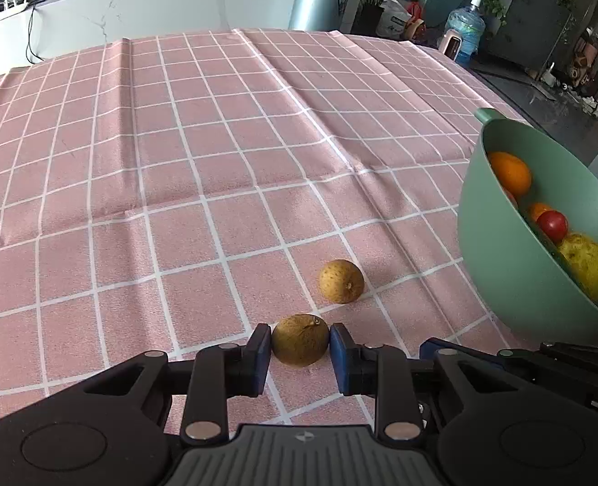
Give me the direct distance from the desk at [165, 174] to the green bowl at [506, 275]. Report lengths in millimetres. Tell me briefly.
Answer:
The estimated distance from the green bowl at [506, 275] to the desk at [165, 174] is 226 mm.
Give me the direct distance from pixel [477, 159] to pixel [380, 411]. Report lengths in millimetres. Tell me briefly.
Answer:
The estimated distance from pixel [380, 411] to pixel [477, 159] is 172 mm.
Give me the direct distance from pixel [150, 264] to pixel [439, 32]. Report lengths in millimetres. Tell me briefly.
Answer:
The estimated distance from pixel [439, 32] to pixel [150, 264] is 2767 mm.
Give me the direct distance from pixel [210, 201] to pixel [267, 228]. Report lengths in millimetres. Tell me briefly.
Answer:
The estimated distance from pixel [267, 228] to pixel [210, 201] is 42 mm.
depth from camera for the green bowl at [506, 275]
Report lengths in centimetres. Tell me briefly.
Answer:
The green bowl at [506, 275] lies at roughly 17 cm from the camera.
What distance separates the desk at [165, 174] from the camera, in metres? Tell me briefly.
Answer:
From the viewpoint of this photo, the desk at [165, 174] is 0.22 m away.
